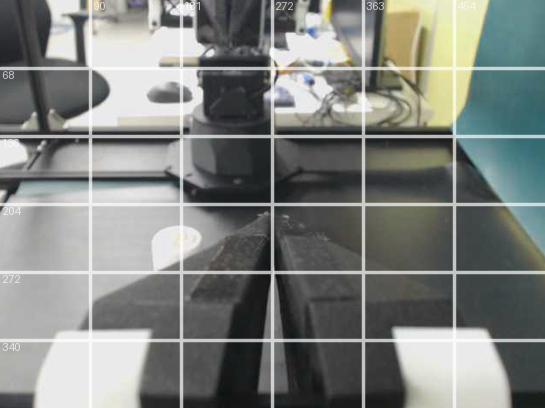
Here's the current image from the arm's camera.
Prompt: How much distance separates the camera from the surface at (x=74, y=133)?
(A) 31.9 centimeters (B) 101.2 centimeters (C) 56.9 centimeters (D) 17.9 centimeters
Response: B

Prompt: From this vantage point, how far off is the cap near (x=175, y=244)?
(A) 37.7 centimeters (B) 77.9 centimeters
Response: A

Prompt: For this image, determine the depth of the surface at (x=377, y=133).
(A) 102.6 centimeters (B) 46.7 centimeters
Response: A

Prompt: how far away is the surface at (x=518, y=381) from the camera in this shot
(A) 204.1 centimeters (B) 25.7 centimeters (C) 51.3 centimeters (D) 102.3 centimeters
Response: C

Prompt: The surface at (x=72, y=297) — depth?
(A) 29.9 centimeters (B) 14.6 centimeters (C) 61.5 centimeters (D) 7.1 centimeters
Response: C

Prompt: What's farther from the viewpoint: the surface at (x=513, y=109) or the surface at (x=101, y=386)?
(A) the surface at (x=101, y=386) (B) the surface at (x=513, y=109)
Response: B

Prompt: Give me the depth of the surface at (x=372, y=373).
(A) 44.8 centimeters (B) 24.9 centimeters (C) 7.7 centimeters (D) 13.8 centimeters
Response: C

